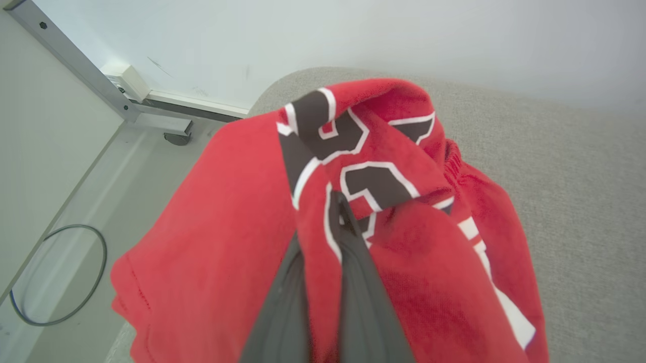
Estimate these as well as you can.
1. Which of these two is further from the camera: the spot at pixel (232,64), the spot at pixel (453,22)?
The spot at pixel (232,64)
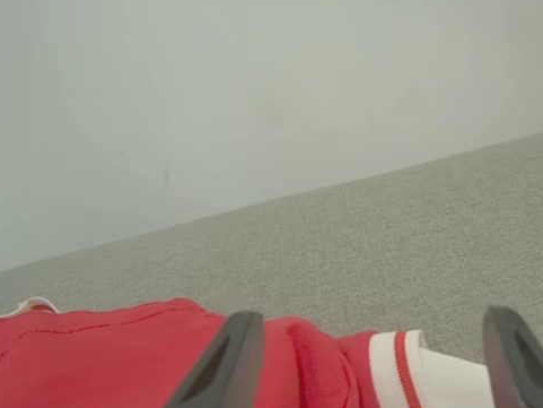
2. Which of these two is further from the camera: the spot at pixel (227,178), the spot at pixel (221,262)?
The spot at pixel (227,178)
